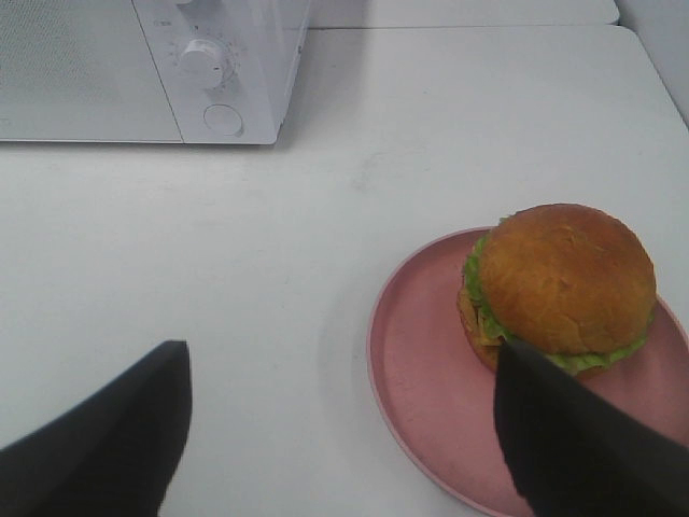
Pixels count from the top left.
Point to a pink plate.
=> [431, 377]
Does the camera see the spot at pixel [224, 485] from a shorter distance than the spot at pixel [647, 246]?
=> yes
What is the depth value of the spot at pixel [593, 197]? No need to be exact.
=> approx. 19 inches
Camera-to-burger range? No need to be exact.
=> approx. 12 inches
